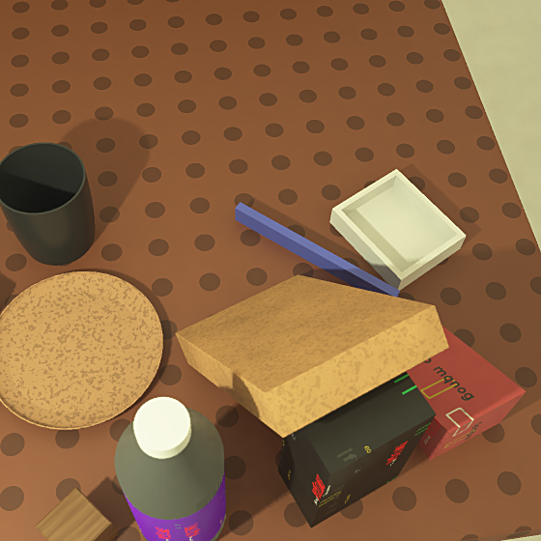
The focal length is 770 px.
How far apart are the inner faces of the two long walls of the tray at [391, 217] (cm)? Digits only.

7

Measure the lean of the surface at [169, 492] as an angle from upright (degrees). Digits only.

28

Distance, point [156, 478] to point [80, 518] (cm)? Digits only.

13

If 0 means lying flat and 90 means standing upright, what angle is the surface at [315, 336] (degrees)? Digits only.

50

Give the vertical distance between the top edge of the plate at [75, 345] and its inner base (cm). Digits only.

1

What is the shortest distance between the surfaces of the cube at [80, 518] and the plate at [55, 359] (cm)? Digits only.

5

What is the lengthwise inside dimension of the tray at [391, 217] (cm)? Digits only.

8

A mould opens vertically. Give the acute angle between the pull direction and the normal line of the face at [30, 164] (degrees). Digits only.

89

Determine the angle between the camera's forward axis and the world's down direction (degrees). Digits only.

31

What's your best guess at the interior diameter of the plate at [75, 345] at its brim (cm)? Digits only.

14

